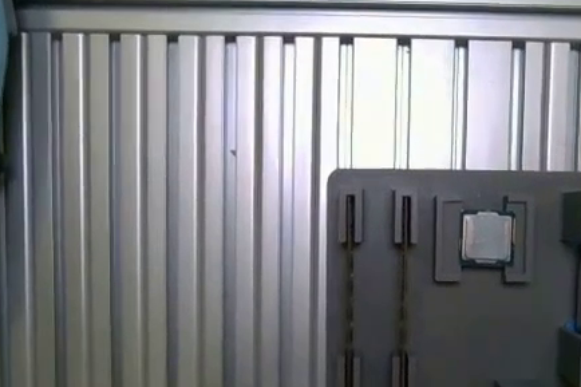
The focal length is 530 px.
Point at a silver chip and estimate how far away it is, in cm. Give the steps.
Pixel: (486, 230)
Edge pixels: (486, 263), (488, 212)
Apparent span = sqrt((488 - 486)**2 + (263 - 212)**2) = 51 px
Actual span ~ 3.3 cm
Depth = focal length * actual span / apparent span = 530 * 3.3 / 51 = 34.3 cm
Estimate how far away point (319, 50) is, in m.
0.359
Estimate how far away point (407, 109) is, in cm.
36.1
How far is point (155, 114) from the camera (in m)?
0.360
